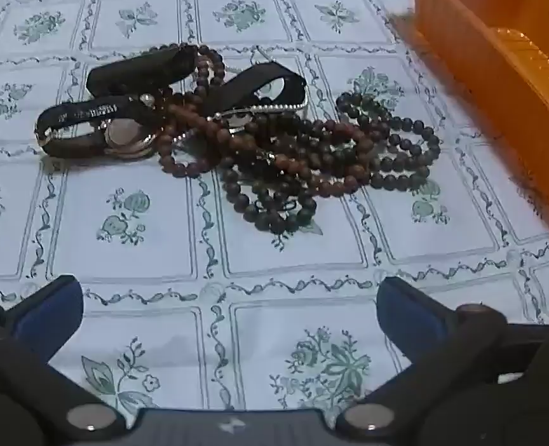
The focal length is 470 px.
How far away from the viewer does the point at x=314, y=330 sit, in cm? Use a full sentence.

The point at x=314, y=330 appears at a camera distance of 21.2 cm.

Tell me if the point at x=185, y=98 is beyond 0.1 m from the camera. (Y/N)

Y.

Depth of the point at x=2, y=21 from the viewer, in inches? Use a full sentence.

The point at x=2, y=21 sits 13.1 in from the camera.

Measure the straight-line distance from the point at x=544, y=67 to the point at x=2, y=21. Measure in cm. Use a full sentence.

Going straight from the point at x=544, y=67 to the point at x=2, y=21 covers 50.5 cm.

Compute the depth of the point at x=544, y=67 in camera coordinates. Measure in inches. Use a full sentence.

Looking through the camera, the point at x=544, y=67 is about 15.5 in away.

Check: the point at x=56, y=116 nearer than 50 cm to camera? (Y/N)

Y.

